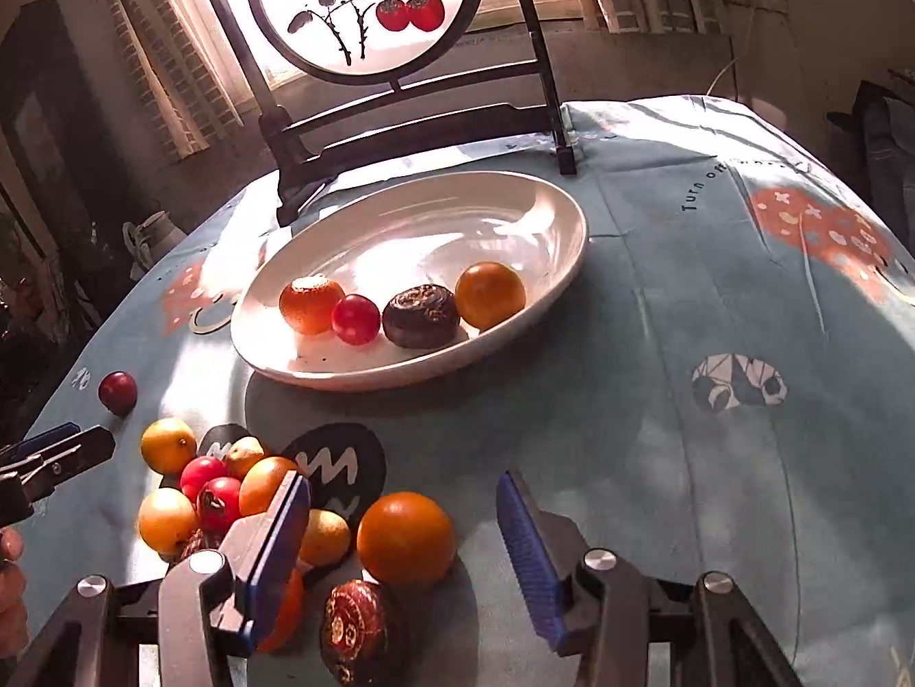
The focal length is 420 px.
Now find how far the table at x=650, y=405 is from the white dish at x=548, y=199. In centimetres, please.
18.9 centimetres
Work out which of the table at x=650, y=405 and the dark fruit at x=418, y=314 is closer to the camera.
the table
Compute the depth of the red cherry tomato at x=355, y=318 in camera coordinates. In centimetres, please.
24.6 centimetres
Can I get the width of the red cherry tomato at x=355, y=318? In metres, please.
0.031 metres
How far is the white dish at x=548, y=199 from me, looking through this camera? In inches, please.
11.4 inches
